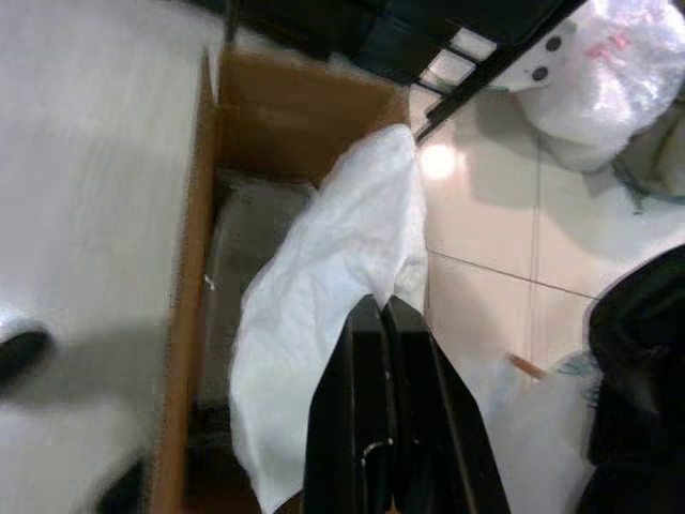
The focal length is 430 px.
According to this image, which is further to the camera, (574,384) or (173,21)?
(173,21)

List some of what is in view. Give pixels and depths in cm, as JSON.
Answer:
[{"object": "crumpled white sheet", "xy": [333, 311], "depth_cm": 12.3}]

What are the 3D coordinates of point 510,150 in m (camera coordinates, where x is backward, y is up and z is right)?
(-1.000, 0.237, 0.388)

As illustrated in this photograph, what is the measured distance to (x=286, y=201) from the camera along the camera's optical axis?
650 mm

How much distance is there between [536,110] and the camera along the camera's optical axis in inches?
35.82

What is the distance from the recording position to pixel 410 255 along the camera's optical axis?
12.2 cm

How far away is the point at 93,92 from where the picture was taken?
28.55 inches

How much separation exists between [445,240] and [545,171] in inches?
12.92

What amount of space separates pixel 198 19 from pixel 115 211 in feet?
1.311

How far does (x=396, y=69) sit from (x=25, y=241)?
71.4cm

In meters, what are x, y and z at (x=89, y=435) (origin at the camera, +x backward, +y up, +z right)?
(-0.624, -0.259, -0.359)

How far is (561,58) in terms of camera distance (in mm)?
852

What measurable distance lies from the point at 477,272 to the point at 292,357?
0.835 metres

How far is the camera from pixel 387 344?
0.081 metres

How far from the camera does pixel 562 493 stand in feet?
1.447

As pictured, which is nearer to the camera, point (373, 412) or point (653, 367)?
point (373, 412)

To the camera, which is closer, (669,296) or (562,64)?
(669,296)

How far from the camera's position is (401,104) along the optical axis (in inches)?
16.48
